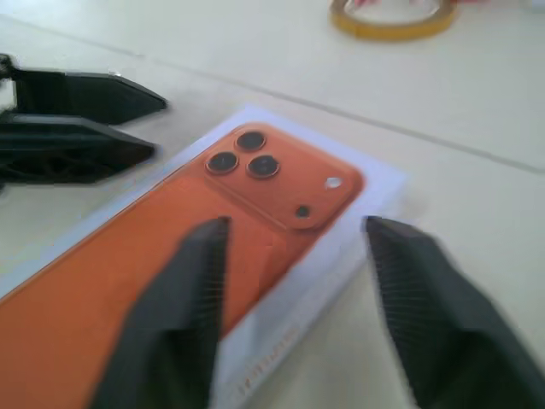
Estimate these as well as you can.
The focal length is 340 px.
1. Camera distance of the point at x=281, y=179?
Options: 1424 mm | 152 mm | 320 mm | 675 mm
152 mm
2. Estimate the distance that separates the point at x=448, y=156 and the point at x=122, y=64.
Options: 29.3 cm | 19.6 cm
29.3 cm
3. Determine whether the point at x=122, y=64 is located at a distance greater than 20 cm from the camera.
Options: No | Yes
Yes
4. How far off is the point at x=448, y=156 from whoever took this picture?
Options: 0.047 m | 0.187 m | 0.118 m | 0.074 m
0.187 m
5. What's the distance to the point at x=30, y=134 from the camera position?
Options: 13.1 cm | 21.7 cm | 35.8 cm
13.1 cm
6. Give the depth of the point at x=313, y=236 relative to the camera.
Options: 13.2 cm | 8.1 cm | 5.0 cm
13.2 cm
